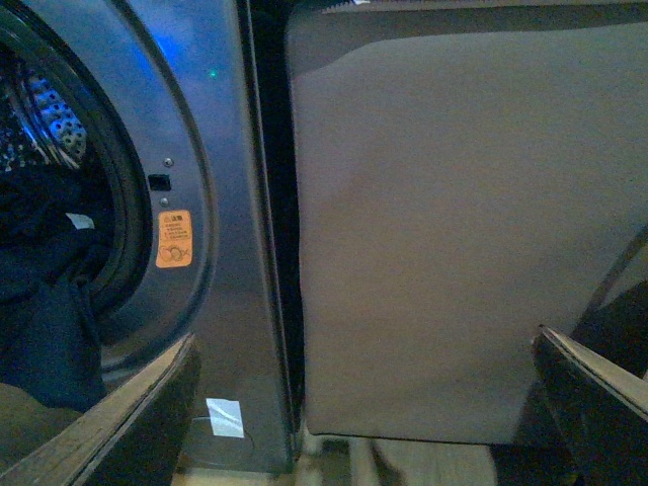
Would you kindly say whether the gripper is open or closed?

The gripper is open, with its two jaws wide apart at the bottom corners.

Give me the difference in range between pixel (404, 247) and pixel (583, 455), the first being farther. [centimetres] Round it. Answer in JSON.

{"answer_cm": 30}

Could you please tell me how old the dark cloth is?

I'm afraid the cloth's age can't be told from a photo.

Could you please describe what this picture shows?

A gripper's two jaws are in front of a grey front-loading machine with a round opening, dark cloth hanging out of it and an orange label, next to a large plain grey panel.

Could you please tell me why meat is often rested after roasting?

Resting helps the meat keep more of its juices when it is carved.

Could you figure out which of pixel (497, 305) and the spot located at (218, 182) is farther away? Answer in JSON.

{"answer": "pixel (497, 305)"}

If I'm looking through this camera, how far away is pixel (171, 402)? [centimetres] Round it. Answer in JSON.

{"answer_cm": 8}

I'd like the distance from the camera to pixel (266, 368). [centimetres] Round it. Answer in JSON.

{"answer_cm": 45}

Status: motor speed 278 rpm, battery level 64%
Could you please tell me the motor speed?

It is 278 rpm.

